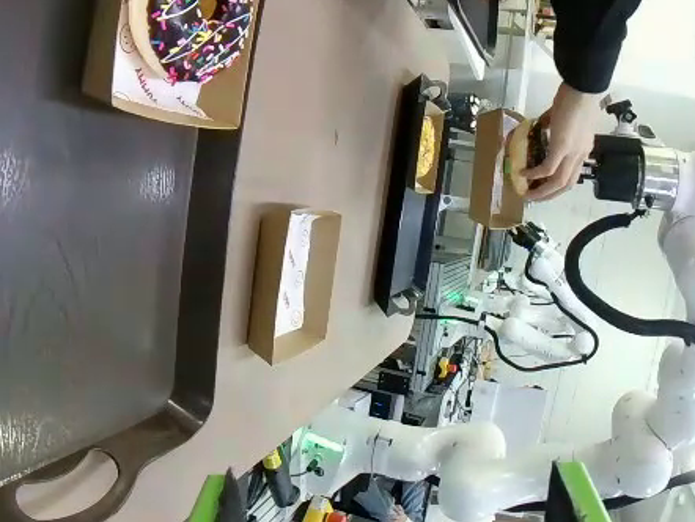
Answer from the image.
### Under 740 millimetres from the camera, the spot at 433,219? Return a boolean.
false

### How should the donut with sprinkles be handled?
Hold it gently by the sides so the icing and sprinkles are not smeared.

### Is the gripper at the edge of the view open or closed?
It is open.

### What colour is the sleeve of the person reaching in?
The sleeve is black.

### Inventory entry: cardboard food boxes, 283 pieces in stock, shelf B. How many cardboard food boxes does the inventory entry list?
283 pieces

